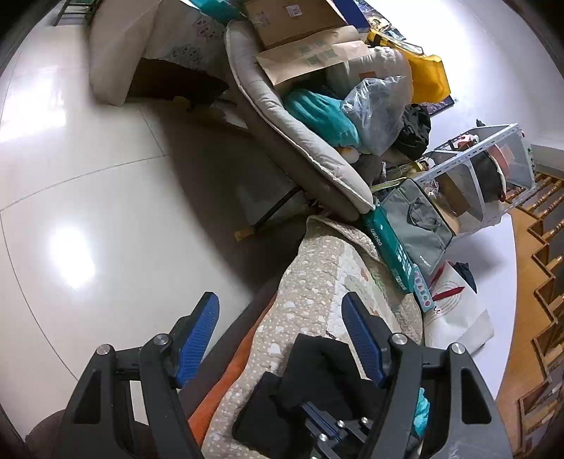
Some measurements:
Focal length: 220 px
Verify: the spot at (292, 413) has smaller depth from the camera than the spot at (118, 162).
yes
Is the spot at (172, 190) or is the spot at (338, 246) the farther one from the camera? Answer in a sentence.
I think the spot at (172, 190).
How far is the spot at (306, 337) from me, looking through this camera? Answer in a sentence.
The camera is 28.2 centimetres from the spot at (306, 337).
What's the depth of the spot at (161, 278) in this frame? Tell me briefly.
Somewhere near 48.1 centimetres.
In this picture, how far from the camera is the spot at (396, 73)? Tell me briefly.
46.1 centimetres or so.
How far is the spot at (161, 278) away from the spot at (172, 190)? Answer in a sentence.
My estimate is 29.2 centimetres.
